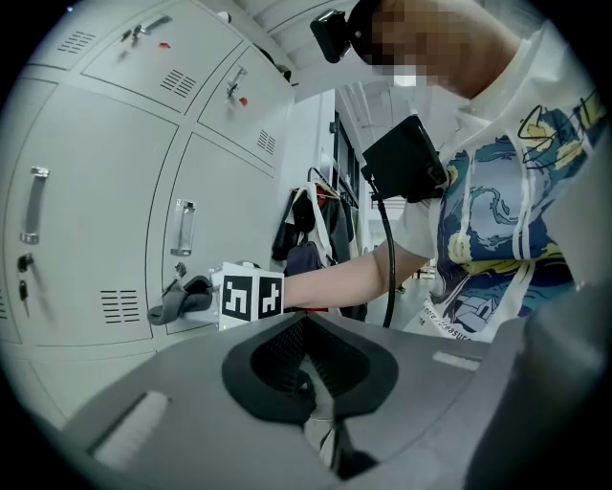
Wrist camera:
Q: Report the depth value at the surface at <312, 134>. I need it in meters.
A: about 1.559 meters
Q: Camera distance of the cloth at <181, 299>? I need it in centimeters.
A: about 18.8 centimeters
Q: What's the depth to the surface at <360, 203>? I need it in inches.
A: about 165.9 inches
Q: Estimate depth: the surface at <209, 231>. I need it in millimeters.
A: about 288 millimeters
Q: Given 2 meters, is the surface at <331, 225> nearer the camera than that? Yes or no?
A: yes
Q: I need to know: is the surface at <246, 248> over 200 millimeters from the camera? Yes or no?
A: yes
